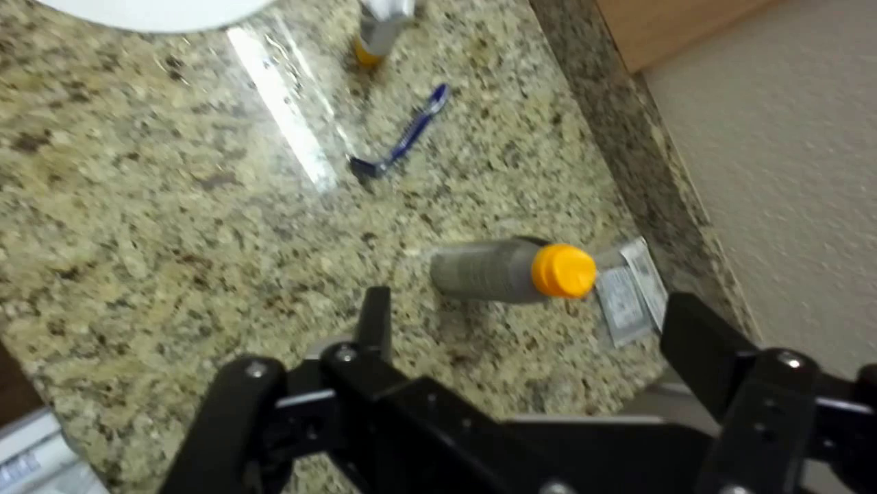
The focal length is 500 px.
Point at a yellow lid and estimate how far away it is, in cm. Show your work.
Location: (564, 268)
Opposite edges: (531, 271), (596, 271)
Span in the image = 596 - 531 = 65 px
Real span ≈ 4.1 cm
Depth = focal length * real span / span in the image = 500 * 4.1 / 65 = 31.5 cm
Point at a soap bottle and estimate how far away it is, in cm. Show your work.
Location: (516, 269)
Opposite edges: (513, 238), (513, 302)
Span in the image = 302 - 238 = 64 px
Real span ≈ 4.8 cm
Depth = focal length * real span / span in the image = 500 * 4.8 / 64 = 37.5 cm
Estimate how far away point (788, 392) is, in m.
0.10
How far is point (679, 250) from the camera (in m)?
0.55
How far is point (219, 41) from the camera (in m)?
0.42
